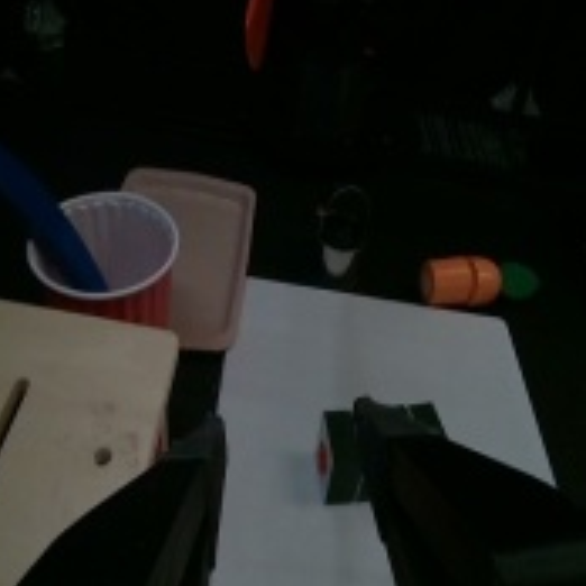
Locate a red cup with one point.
(112,250)
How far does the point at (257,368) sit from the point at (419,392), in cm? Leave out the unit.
14.4
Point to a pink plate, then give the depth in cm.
(213,250), 55.8 cm
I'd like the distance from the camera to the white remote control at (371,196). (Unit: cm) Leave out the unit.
can't see any white remote control
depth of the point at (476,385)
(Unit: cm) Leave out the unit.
47.5
